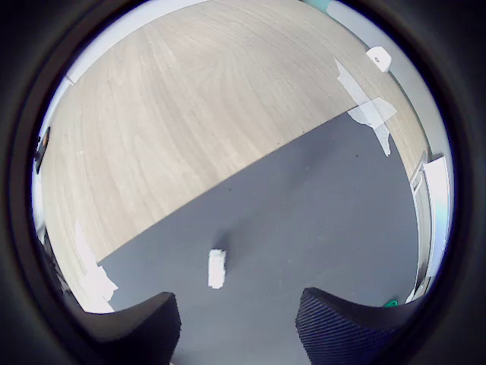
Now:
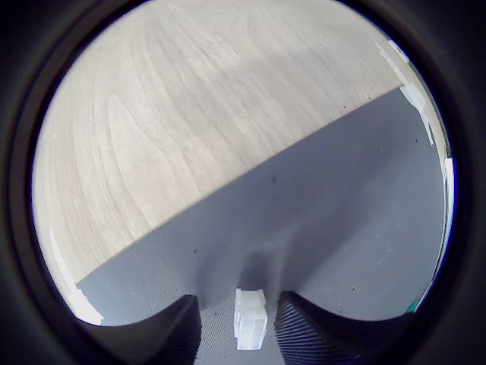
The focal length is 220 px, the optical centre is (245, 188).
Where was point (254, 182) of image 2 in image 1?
[219, 191]
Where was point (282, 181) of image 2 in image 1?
[234, 190]
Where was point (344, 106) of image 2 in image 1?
[278, 143]
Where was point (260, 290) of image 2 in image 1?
[224, 251]
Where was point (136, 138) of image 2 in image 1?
[157, 166]
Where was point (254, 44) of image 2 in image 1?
[223, 104]
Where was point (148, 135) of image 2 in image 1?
[164, 165]
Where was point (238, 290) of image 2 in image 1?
[211, 251]
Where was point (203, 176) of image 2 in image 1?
[194, 188]
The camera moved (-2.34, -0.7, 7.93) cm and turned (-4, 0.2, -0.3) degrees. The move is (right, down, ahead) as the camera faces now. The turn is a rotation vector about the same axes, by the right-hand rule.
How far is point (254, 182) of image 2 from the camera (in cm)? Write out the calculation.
Match in image 1: (219, 191)
Lens distortion: small
With the camera's turn undone = (219, 191) rotated by (4, -0.2, 0.3) degrees = (218, 175)
Shift in x = 218 − 254 = -36 px
Pixels from centre = 218 − 245 = -27 px
Depth = (focal length × move right − pixels from centre × move ahead) / shift = (220 × (-2.34) − (-27) × 7.93) / (-36) = (-514.8 − (-214.11)) / (-36) = -300.69 / (-36) = 8.4 cm
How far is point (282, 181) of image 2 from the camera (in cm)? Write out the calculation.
Match in image 1: (234, 190)
Lens distortion: small
With the camera's turn undone = (234, 190) rotated by (4, -0.2, 0.3) degrees = (233, 175)
Shift in x = 233 − 282 = -49 px
Pixels from centre = 233 − 245 = -12 px
Depth = (focal length × move right − pixels from centre × move ahead) / shift = (220 × (-2.34) − (-12) × 7.93) / (-49) = (-514.8 − (-95.16)) / (-49) = -419.64 / (-49) = 8.6 cm
